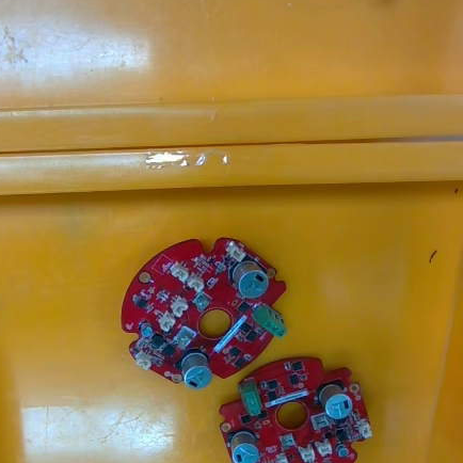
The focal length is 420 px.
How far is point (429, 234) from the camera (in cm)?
23.8
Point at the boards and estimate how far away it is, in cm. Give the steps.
Pixel: (208, 309)
Opposite edges: (138, 364), (262, 258)
Size in the image = √((262 - 138)² + (364 - 258)²) = 163 px
Physical size ≈ 9.2 cm
Distance = focal length × physical size / size in the image = 420 × 9.2 / 163 = 23.7 cm
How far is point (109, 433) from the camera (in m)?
0.273
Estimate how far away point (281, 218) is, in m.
0.232
